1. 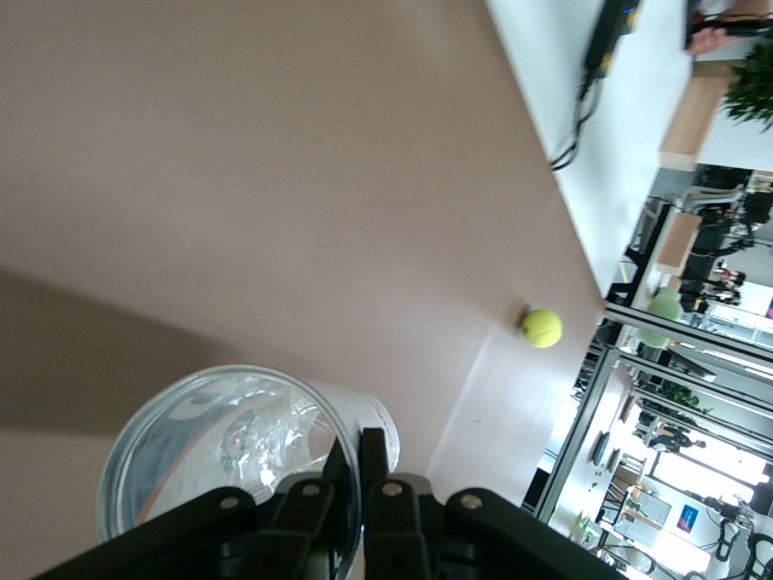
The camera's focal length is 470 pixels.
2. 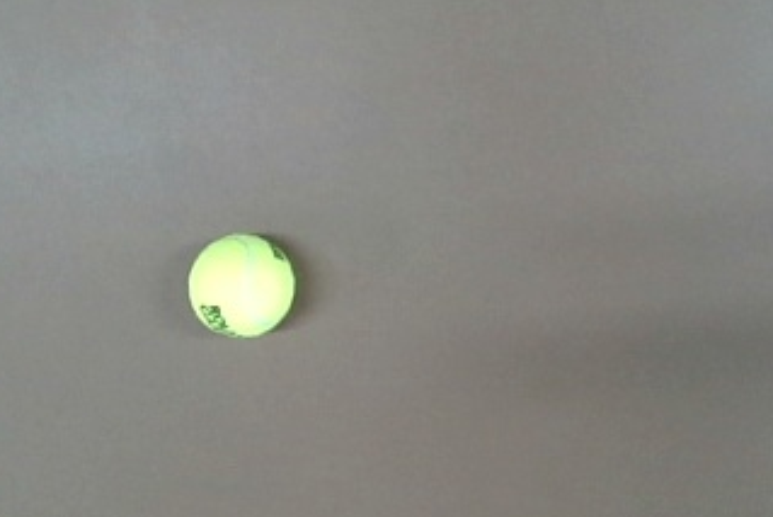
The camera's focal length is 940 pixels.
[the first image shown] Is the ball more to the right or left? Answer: right
